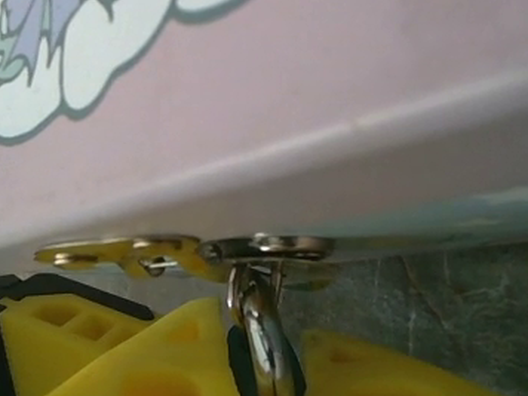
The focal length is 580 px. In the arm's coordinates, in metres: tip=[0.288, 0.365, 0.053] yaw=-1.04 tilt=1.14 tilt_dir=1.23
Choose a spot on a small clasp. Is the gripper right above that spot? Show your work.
Small clasp: at (269, 251)
Going straight down, the gripper lands at: (440, 337)
Gap right in the picture ≈ 0.022 m, ignoring height (the point only appears left of the landing spot because of the viewpoint)
Gap up in the picture ≈ 0.012 m
Picture right, in the arm's axes = (cos(yaw), sin(yaw)) = (cos(-1.04), sin(-1.04)) = (0.506, -0.862)
Picture up, in the arm's axes = (-sin(yaw), cos(yaw)) = (0.862, 0.506)
Move = gap right × picture right + gap up × picture up = 0.022 × (0.506, -0.862) + 0.012 × (0.862, 0.506) = (0.021, -0.013) m
Goal = tip + move = (0.288, 0.365) + (0.021, -0.013) = (0.309, 0.352) m
Distance to move = √(0.021² + (-0.013)²) = 0.025 m
Lined up (within 0.02 m)? 0.025 ≥ 0.02, so no
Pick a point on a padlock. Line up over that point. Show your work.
Padlock: at (269, 346)
Going straight down, the gripper lands at: (440, 337)
Gap right in the picture ≈ 0.018 m, ignoring height (the point only appears left of the landing spot because of the viewpoint)
Gap up in the picture ≈ 0.001 m
Picture right, in the arm's axes = (cos(yaw), sin(yaw)) = (cos(-1.04), sin(-1.04)) = (0.506, -0.862)
Picture up, in the arm's axes = (-sin(yaw), cos(yaw)) = (0.862, 0.506)
Move = gap right × picture right + gap up × picture up = 0.018 × (0.506, -0.862) + 0.001 × (0.862, 0.506) = (0.010, -0.015) m
Goal = tip + move = (0.288, 0.365) + (0.010, -0.015) = (0.298, 0.350) m
Distance to move = √(0.010² + (-0.015)²) = 0.018 m
Lined up already (within 0.02 m)? 0.018 < 0.02, so yes
